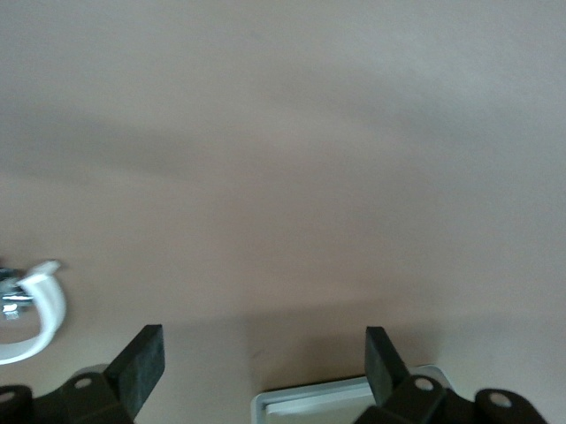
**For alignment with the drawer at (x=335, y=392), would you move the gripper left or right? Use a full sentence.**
Relative to the gripper, the drawer at (x=335, y=392) is on the right.

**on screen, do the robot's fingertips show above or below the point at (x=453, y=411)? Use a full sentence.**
In the image, the robot's fingertips are above the point at (x=453, y=411).

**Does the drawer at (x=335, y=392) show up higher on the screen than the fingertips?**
No.

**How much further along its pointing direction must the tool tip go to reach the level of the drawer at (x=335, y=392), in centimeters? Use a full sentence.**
Only counting the approach direction, the drawer at (x=335, y=392) is forward of the fingertip plane by 31.0 cm.

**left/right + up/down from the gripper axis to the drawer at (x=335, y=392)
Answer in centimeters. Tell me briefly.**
The gripper should go 8.2 cm right and 22.2 cm down.

